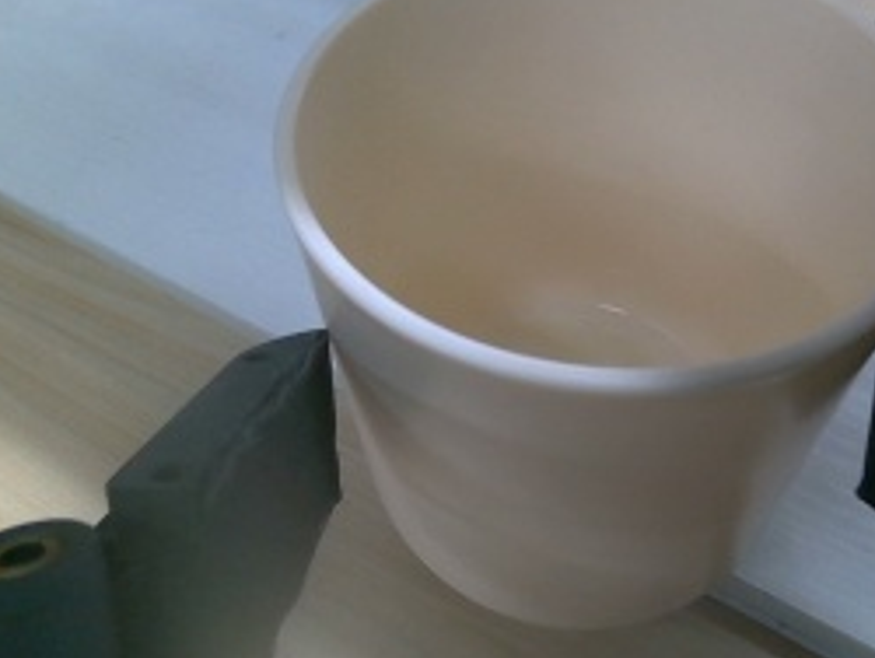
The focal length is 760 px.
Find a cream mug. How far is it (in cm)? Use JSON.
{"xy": [614, 152], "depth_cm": 14.0}
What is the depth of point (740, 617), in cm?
16.1
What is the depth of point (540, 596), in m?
0.113
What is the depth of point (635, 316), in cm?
17.1
